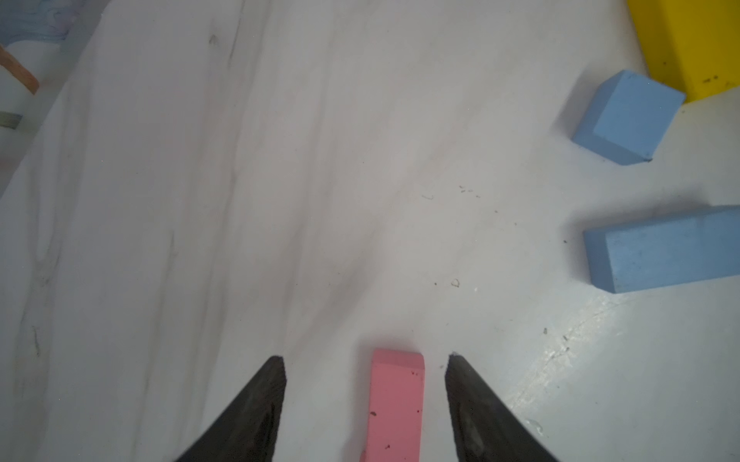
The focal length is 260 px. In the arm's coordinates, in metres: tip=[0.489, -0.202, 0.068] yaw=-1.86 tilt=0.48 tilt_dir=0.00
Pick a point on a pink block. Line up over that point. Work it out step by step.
Pink block: at (396, 403)
Spot straight below the gripper: (381, 316)
Error right in the image ≈ 0.009 m
Error up in the image ≈ -0.039 m
Image right, in the arm's axes = (cos(yaw), sin(yaw)) = (cos(-1.86), sin(-1.86)) = (-0.285, -0.958)
Image up, in the arm's axes = (-sin(yaw), cos(yaw)) = (0.958, -0.285)
Move = error right × image right + error up × image up = 0.009 × (-0.285, -0.958) + (-0.039) × (0.958, -0.285) = (-0.040, 0.002) m
New position = tip + move = (0.489, -0.202) + (-0.040, 0.002) = (0.449, -0.200) m
Length of the move = √((-0.040)² + 0.002²) = 0.040 m
Lined up to begin with (within 0.02 m)? 0.040 ≥ 0.02, so no
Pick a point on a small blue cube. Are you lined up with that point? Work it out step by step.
Small blue cube: at (628, 118)
Spot straight below the gripper: (381, 316)
Error right in the image ≈ 0.116 m
Error up in the image ≈ 0.095 m
Image right, in the arm's axes = (cos(yaw), sin(yaw)) = (cos(-1.86), sin(-1.86)) = (-0.285, -0.958)
Image up, in the arm's axes = (-sin(yaw), cos(yaw)) = (0.958, -0.285)
Move = error right × image right + error up × image up = 0.116 × (-0.285, -0.958) + 0.095 × (0.958, -0.285) = (0.058, -0.138) m
New position = tip + move = (0.489, -0.202) + (0.058, -0.138) = (0.547, -0.340) m
Length of the move = √(0.058² + (-0.138)²) = 0.150 m
Lined up (within 0.02 m)? 0.150 ≥ 0.02, so no
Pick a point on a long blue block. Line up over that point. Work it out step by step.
Long blue block: at (660, 249)
Spot straight below the gripper: (381, 316)
Error right in the image ≈ 0.128 m
Error up in the image ≈ 0.038 m
Image right, in the arm's axes = (cos(yaw), sin(yaw)) = (cos(-1.86), sin(-1.86)) = (-0.285, -0.958)
Image up, in the arm's axes = (-sin(yaw), cos(yaw)) = (0.958, -0.285)
Move = error right × image right + error up × image up = 0.128 × (-0.285, -0.958) + 0.038 × (0.958, -0.285) = (0.000, -0.133) m
New position = tip + move = (0.489, -0.202) + (0.000, -0.133) = (0.489, -0.335) m
Length of the move = √(0.000² + (-0.133)²) = 0.133 m
Lined up to begin with (within 0.02 m)? 0.133 ≥ 0.02, so no
